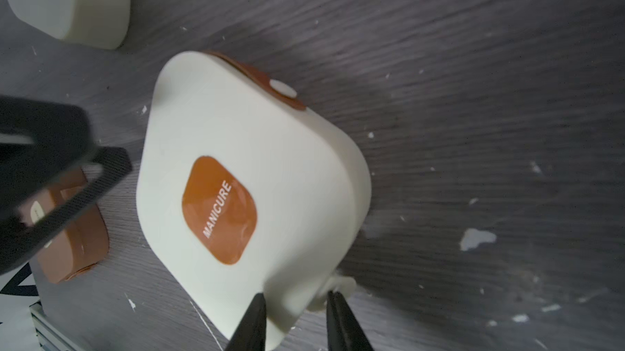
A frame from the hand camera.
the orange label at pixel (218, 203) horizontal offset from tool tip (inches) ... 1.4 to the left
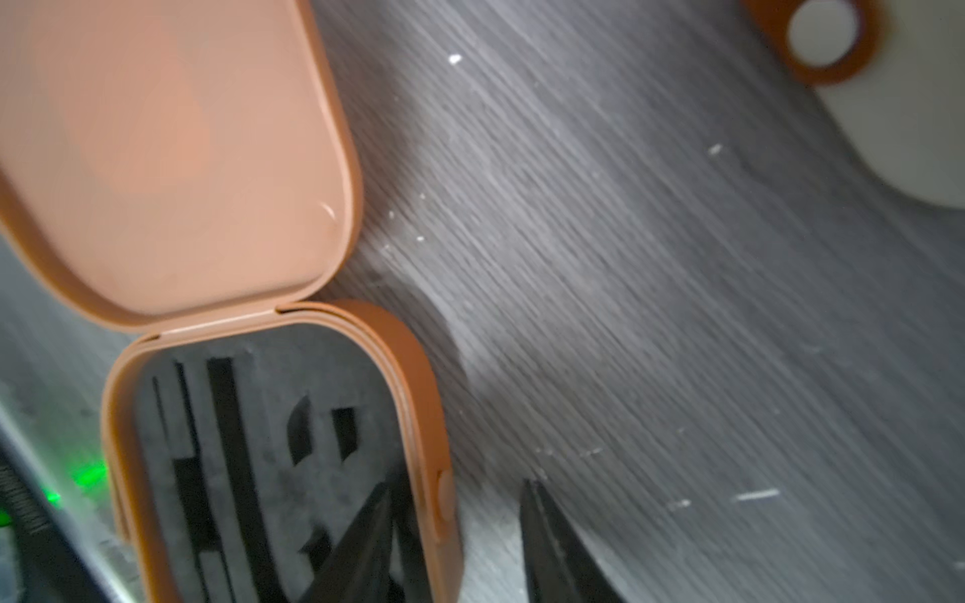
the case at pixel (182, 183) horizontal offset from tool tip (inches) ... 3.0 to the left
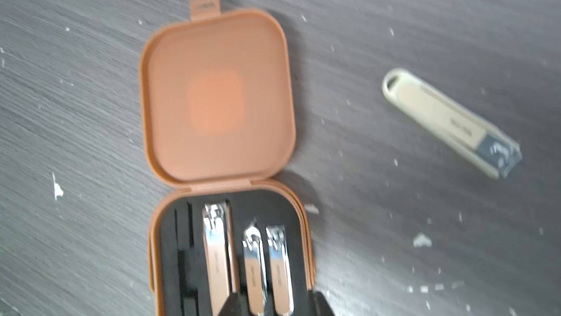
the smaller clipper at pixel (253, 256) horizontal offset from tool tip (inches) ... 0.8 to the left
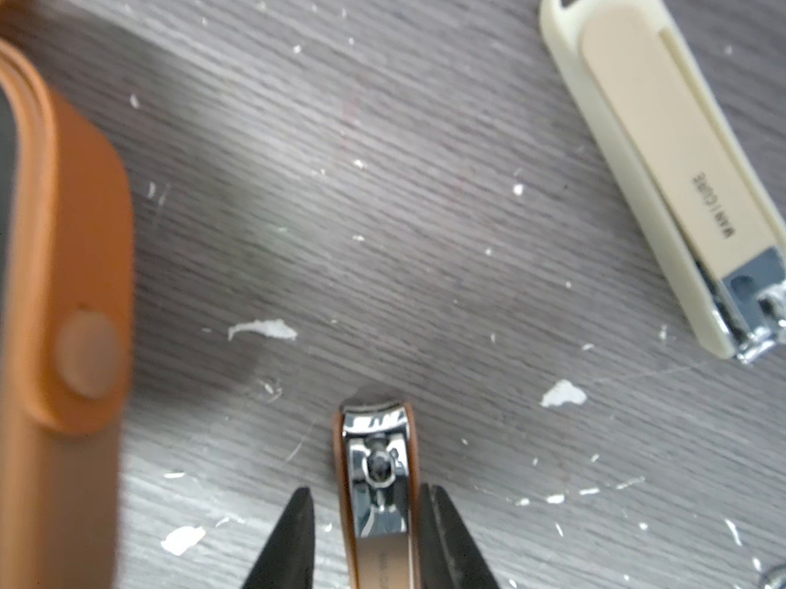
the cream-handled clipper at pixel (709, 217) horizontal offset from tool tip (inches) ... 2.5 to the right
